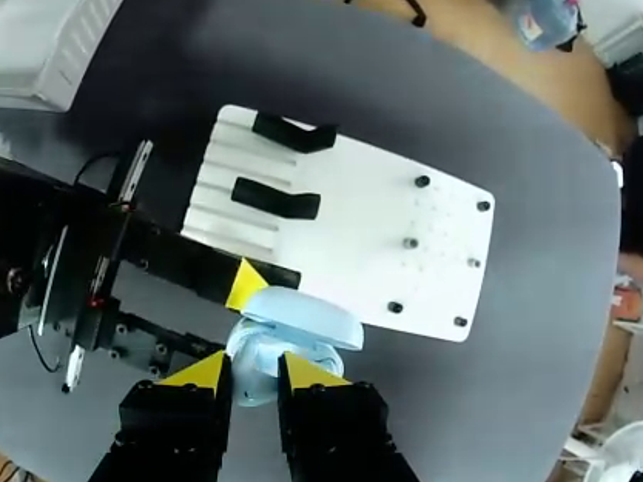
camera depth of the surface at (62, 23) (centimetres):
17.1
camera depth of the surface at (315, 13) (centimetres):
30.3
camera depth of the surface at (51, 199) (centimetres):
9.3
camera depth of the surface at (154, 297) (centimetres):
25.6
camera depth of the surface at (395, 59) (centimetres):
31.8
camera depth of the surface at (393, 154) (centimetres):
30.2
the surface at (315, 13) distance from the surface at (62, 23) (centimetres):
26.5
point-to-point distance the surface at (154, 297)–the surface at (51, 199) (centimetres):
18.1
